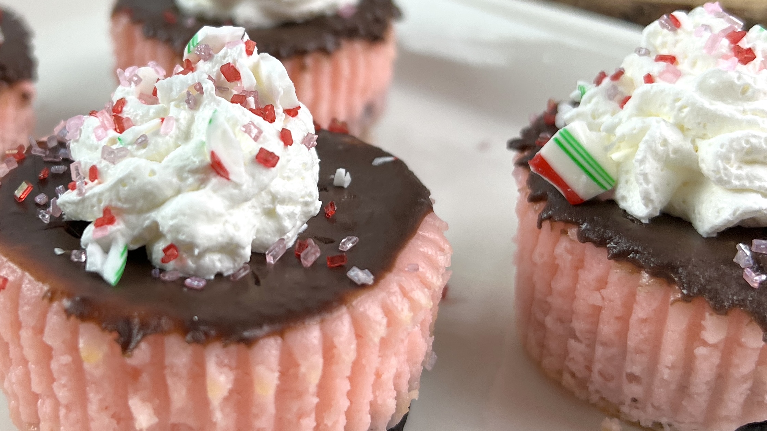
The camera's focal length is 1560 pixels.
[INFO] the whipped cream swirl at (194, 162) width estimate: 1.4 inches
[INFO] camera-to-whipped cream swirl at (194, 162) distance: 8.6 inches
